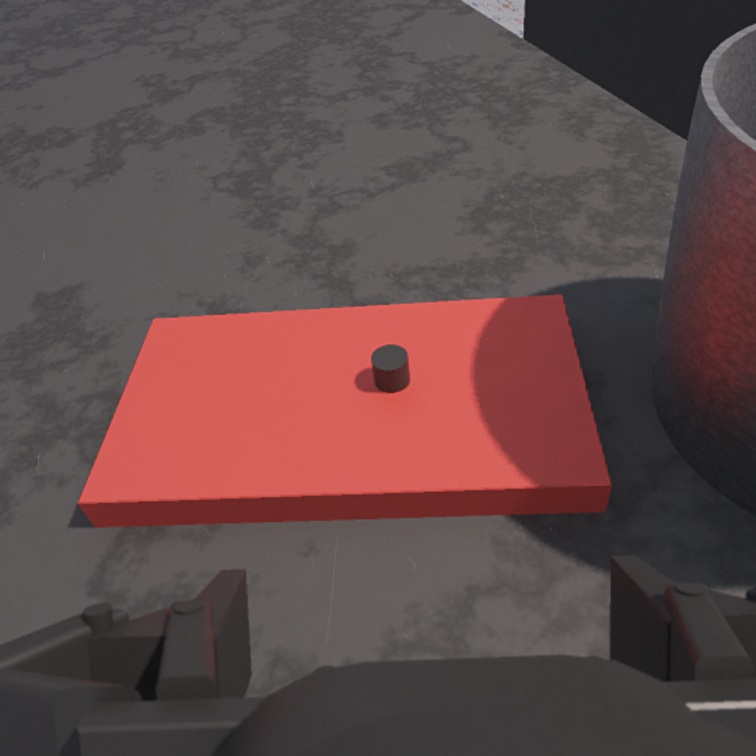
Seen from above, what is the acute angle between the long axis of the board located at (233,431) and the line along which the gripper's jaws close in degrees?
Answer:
3 degrees.
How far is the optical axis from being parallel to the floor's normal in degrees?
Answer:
45 degrees.
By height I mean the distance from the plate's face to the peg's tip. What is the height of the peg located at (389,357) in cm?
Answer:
1 centimeter.
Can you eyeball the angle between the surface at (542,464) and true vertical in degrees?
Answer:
90 degrees.
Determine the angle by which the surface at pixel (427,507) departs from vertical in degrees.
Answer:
0 degrees.
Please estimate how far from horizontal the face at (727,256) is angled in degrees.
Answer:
88 degrees.
